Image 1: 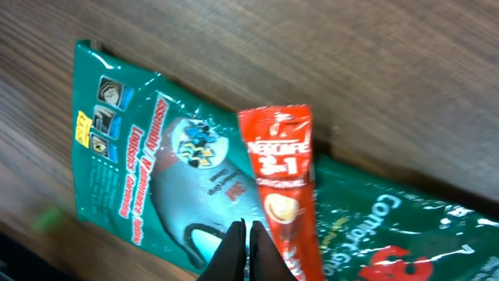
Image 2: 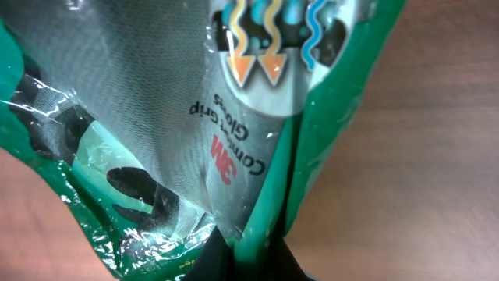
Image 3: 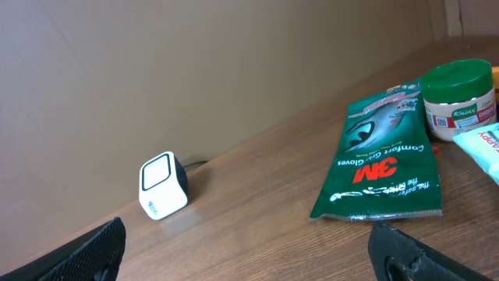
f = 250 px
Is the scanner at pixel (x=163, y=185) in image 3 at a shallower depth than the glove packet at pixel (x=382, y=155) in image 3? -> No
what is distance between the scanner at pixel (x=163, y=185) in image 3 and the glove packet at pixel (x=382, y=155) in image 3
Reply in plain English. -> ~15.5 inches
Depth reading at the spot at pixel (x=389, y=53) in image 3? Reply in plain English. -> Depth: 23.8 inches.
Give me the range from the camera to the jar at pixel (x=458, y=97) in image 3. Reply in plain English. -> Roughly 11.3 inches.
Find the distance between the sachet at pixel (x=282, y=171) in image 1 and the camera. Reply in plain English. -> That's 4.7 inches.
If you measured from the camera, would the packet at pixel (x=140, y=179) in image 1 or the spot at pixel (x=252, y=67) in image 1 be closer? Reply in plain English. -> The spot at pixel (x=252, y=67) in image 1 is nearer the lens.
